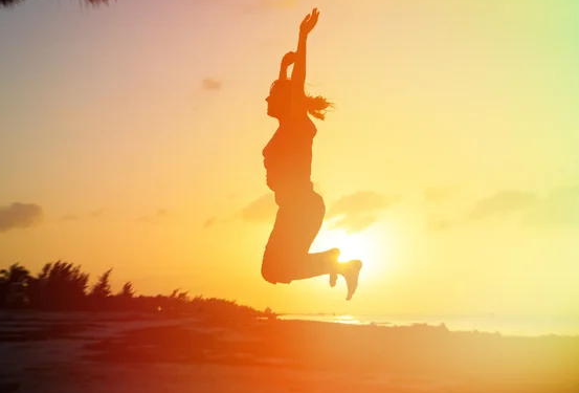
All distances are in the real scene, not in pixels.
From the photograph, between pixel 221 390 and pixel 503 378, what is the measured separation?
11.6 feet

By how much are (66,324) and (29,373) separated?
1.96 metres

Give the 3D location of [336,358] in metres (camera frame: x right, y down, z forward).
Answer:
(0.63, 2.18, 8.48)

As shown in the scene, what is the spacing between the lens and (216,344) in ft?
28.8

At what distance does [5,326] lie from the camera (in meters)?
8.79

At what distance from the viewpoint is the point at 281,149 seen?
4.78 m

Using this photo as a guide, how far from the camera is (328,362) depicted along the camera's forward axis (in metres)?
8.34

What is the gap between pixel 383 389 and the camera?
7.30 meters

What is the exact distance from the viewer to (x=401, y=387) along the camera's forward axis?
7.43 metres

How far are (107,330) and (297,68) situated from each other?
581 centimetres

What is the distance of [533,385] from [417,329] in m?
2.19

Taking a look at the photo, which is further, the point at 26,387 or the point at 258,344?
the point at 258,344

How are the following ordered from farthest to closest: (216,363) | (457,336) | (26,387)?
(457,336)
(216,363)
(26,387)

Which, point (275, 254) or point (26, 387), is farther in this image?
point (26, 387)

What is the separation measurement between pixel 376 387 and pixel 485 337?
2.85 metres

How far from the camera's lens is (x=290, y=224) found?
4593 mm

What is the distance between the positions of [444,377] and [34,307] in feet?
21.6

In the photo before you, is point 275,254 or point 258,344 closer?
point 275,254

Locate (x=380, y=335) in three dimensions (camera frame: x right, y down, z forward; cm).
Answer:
(135, 206, 936)

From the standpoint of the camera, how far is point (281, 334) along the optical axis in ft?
29.9

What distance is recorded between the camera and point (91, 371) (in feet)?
24.3

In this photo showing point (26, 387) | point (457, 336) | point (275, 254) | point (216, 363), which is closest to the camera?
point (275, 254)

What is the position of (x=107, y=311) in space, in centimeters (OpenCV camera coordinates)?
(-306, 193, 1054)
